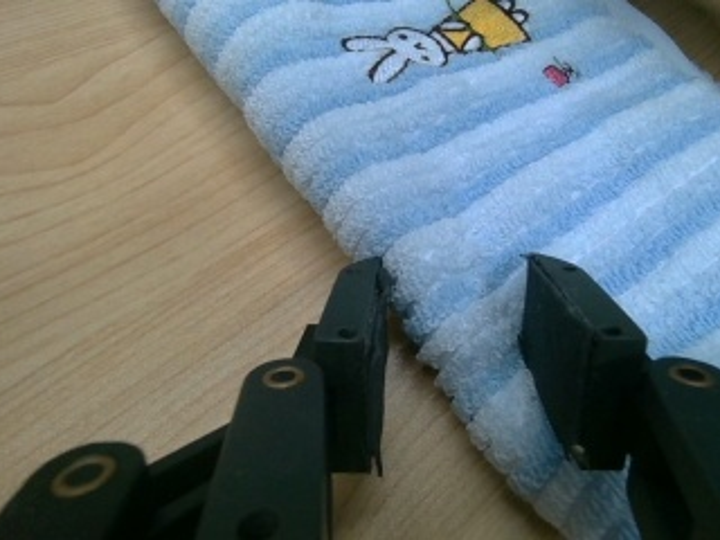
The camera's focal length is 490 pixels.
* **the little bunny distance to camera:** 5.3 inches
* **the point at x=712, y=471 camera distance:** 1.9 inches
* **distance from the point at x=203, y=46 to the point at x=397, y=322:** 3.7 inches
